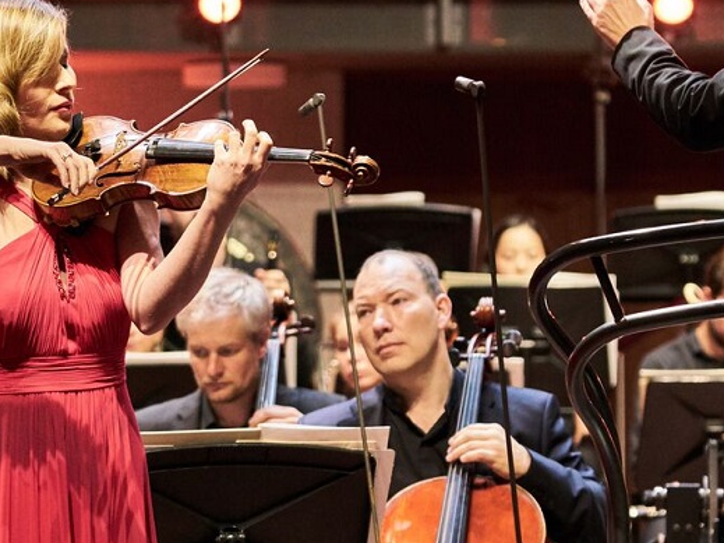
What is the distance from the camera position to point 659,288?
540 inches

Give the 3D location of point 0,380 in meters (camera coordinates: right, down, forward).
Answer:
(-0.57, 0.17, 5.44)

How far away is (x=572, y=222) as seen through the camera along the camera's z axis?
2126 centimetres

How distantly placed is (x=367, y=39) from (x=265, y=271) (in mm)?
6984

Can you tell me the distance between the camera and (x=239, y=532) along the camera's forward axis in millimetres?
6866

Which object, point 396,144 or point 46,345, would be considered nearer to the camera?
point 46,345

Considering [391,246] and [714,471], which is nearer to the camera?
[714,471]

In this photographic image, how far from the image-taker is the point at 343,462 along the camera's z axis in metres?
6.87

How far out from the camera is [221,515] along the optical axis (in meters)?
6.91

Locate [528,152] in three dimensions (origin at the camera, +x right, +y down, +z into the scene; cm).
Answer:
(103, -74, 2124)

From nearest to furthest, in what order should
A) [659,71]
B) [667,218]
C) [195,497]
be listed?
1. [659,71]
2. [195,497]
3. [667,218]

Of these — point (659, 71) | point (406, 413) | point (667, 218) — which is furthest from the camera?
point (667, 218)

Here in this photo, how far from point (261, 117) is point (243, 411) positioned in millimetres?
10749

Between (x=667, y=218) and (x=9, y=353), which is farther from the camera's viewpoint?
(x=667, y=218)

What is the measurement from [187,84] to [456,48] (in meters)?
1.66

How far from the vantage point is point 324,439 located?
7.34 m

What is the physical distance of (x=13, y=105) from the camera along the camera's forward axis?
219 inches

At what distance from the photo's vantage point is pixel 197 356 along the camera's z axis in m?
9.49

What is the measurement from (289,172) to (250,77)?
0.85 meters

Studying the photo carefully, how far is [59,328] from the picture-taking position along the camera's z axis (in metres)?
5.46

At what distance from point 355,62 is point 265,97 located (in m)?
0.68

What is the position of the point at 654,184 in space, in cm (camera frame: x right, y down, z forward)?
(181, -54, 2118)

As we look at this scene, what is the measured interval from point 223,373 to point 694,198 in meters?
4.56
